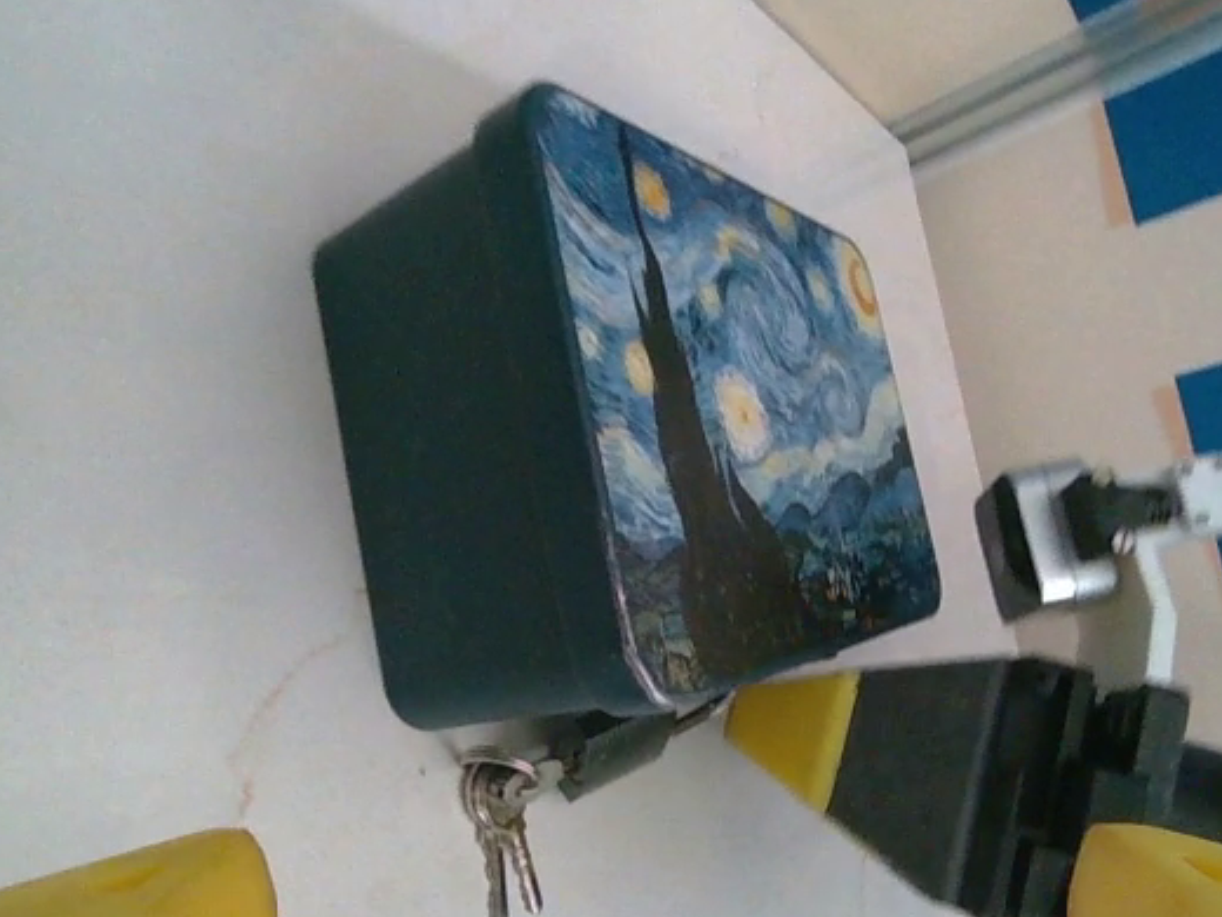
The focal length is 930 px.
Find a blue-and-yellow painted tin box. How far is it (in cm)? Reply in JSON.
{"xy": [630, 393], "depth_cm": 18.4}
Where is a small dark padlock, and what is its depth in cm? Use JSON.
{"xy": [619, 748], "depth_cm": 24.6}
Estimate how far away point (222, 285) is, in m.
0.201
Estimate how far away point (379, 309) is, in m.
0.205
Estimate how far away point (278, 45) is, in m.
0.229
